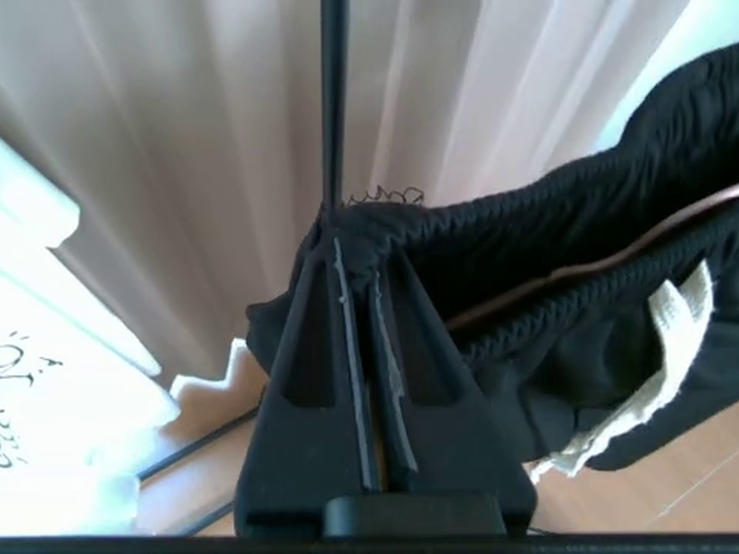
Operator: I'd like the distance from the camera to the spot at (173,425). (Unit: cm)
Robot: About 122.1 cm.
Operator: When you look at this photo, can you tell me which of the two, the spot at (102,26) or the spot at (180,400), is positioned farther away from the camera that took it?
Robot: The spot at (180,400).
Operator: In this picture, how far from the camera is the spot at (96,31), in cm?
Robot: About 46.1 cm.
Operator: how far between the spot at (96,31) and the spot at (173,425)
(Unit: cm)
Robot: About 100.9 cm.
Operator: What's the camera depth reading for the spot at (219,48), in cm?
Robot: About 56.0 cm.
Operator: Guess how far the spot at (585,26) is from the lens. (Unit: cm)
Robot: About 83.4 cm.
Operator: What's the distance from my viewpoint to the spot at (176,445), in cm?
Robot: About 120.3 cm.
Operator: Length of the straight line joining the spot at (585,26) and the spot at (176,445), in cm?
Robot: About 122.4 cm.
